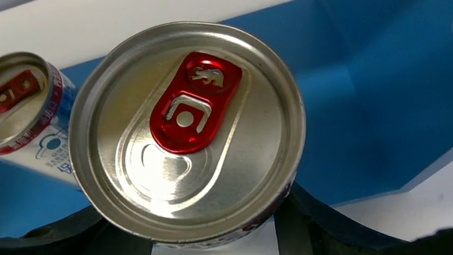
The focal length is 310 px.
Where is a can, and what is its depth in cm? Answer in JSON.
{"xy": [187, 123], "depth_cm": 8.5}
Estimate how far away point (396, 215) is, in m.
0.220
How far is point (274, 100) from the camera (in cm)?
8.8
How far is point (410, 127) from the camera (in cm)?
18.3
